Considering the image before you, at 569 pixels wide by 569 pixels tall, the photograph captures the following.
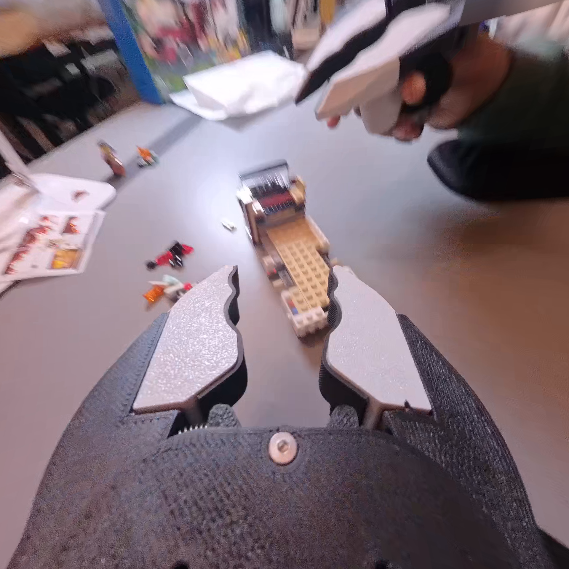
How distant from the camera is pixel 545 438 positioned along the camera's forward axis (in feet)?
0.478

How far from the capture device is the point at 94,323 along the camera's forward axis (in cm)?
21.0

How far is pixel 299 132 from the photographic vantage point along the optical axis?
399mm

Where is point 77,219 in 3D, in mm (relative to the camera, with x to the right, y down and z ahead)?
(-251, -79, 289)

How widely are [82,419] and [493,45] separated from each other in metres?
0.336

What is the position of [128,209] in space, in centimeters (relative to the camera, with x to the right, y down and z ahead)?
(-19.8, -9.6, 30.4)

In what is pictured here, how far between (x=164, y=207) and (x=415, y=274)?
29.9 centimetres

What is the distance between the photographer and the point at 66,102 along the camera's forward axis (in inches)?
61.96

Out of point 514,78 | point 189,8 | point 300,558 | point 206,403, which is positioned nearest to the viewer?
point 300,558

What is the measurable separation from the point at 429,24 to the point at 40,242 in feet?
1.295

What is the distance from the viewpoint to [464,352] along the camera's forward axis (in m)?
0.179

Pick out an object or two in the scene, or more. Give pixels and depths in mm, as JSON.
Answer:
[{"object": "partly built lego model", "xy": [295, 246], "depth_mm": 222}, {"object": "instruction booklet", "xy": [46, 243], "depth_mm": 264}, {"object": "white bag", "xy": [243, 83], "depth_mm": 454}]

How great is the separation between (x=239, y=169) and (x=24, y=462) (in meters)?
0.354

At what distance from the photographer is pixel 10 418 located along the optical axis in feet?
0.552

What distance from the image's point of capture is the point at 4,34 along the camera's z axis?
1.552ft

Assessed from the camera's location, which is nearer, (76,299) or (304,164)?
(76,299)

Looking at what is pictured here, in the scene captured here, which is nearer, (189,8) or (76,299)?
(76,299)

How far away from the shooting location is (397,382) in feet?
0.221
